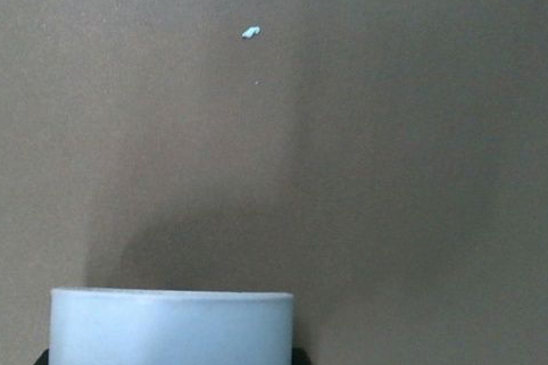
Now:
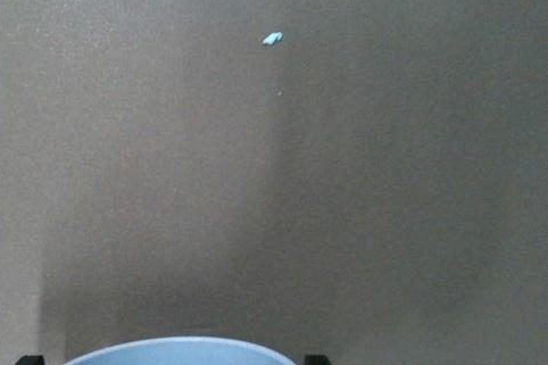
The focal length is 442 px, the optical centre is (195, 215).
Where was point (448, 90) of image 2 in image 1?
[411, 82]
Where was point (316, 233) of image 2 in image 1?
[287, 211]
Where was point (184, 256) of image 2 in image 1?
[167, 229]
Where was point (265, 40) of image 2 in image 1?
[244, 33]
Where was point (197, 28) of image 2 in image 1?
[182, 22]
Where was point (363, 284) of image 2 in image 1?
[328, 258]
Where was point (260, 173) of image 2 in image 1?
[238, 155]
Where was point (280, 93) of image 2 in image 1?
[257, 83]
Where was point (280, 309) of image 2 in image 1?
[253, 279]
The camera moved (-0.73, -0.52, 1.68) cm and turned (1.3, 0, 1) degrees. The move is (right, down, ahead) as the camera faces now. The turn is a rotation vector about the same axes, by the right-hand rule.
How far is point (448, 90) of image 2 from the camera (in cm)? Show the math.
In image 1: (411, 82)
Lens distortion: small
Corrected for the turn = (411, 82) rotated by (-1.3, 0, -1) degrees = (407, 89)
Shift in x = 407 − 448 = -41 px
Pixels from centre = 407 − 195 = 212 px
Depth = (focal length × move right − pixels from centre × move ahead) ÷ shift = (442 × (-0.73) − 212 × 1.68) ÷ (-41) = (-322.66 − 356.16) ÷ (-41) = -678.82 ÷ (-41) = 16.6 cm
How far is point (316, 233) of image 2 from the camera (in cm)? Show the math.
In image 1: (287, 211)
Lens distortion: small
Corrected for the turn = (287, 211) rotated by (-1.3, 0, -1) degrees = (287, 219)
Shift in x = 287 − 316 = -29 px
Pixels from centre = 287 − 195 = 92 px
Depth = (focal length × move right − pixels from centre × move ahead) ÷ shift = (442 × (-0.73) − 92 × 1.68) ÷ (-29) = (-322.66 − 154.56) ÷ (-29) = -477.22 ÷ (-29) = 16.5 cm
